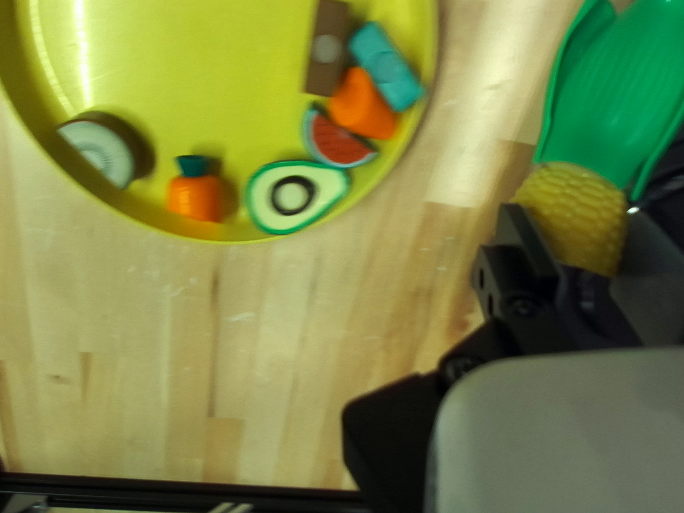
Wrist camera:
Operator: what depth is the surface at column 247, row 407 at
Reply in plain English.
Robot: Somewhere near 47.0 cm.
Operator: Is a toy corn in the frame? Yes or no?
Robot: yes
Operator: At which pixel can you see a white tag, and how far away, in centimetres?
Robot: I can't tell, because I don't see any white tag.
